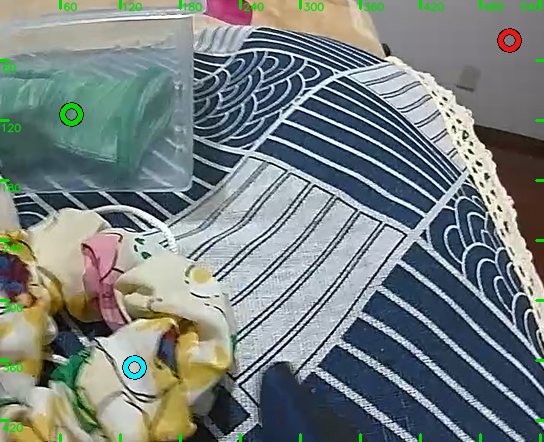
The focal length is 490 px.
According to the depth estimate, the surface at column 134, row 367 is 10 centimetres from the camera.
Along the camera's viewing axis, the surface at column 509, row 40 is 156 centimetres out.
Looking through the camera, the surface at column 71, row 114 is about 15 centimetres away.
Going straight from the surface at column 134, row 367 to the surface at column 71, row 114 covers 9 centimetres.
